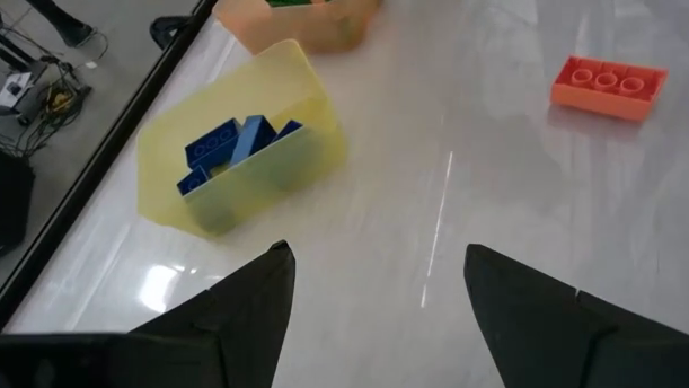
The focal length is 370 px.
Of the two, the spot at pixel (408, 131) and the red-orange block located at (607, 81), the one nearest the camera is the red-orange block located at (607, 81).
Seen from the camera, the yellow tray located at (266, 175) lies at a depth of 31.0 cm.
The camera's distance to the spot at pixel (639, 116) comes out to 24.7 cm.
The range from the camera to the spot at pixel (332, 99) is 38.4 cm.
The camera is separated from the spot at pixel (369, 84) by 37.6 cm.
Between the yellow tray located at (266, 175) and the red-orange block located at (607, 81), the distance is 26.9 cm.
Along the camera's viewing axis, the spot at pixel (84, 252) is 40.5 cm out.
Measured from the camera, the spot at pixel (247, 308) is 6.9 cm away.
